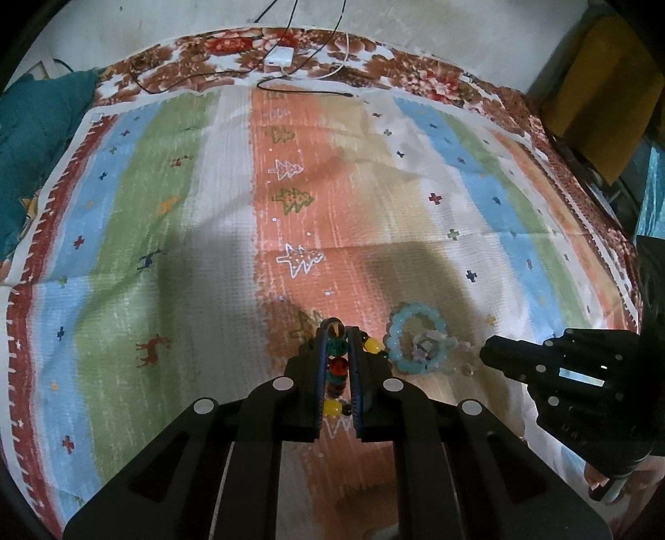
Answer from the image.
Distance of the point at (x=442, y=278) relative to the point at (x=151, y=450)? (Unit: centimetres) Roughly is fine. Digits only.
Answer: 27
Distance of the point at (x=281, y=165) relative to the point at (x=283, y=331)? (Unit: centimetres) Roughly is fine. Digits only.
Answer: 20
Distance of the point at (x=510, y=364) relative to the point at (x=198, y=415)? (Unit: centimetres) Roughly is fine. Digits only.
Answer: 17
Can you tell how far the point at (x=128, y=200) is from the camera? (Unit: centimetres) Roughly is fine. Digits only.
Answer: 22
